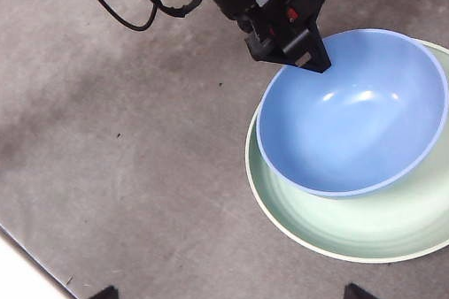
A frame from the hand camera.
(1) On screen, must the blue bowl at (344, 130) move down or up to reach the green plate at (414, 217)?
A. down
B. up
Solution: A. down
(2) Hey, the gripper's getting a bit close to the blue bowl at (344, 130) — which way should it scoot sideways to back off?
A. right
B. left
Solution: B. left
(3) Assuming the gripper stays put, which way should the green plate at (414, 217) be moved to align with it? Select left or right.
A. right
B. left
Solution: B. left
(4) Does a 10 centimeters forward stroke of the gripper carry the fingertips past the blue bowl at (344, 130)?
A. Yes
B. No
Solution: B. No
